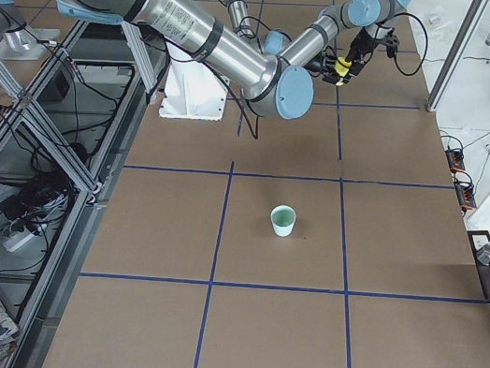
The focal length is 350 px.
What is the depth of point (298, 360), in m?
0.907
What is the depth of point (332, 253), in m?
1.078
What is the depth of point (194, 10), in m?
0.635
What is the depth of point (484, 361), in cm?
90.3
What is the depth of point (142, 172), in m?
1.260
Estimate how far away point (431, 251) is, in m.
1.082
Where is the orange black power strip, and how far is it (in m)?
(462, 184), 1.300 m
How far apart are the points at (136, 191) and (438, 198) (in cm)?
105.1
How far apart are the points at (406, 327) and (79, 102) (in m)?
2.609
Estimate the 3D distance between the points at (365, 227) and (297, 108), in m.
0.519
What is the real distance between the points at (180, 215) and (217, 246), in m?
0.174
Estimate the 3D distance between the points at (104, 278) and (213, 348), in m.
0.396
